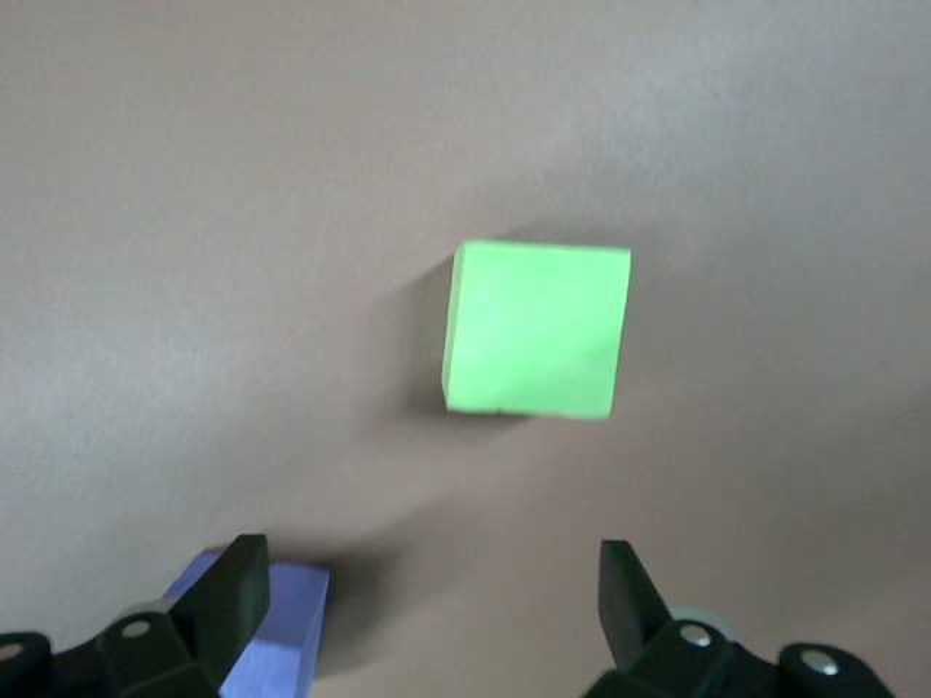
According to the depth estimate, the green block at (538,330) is 19.8 centimetres from the camera.
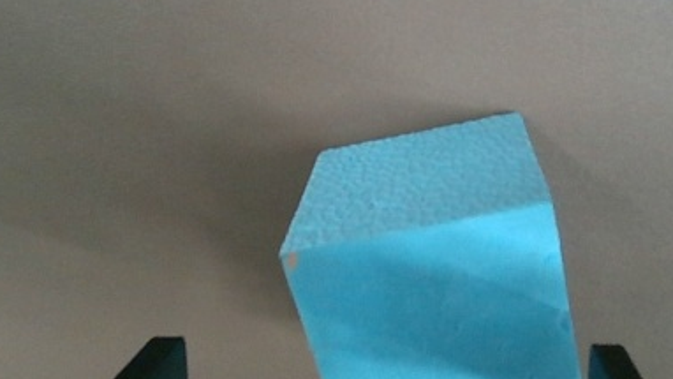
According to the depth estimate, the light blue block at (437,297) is 14.0 centimetres from the camera.
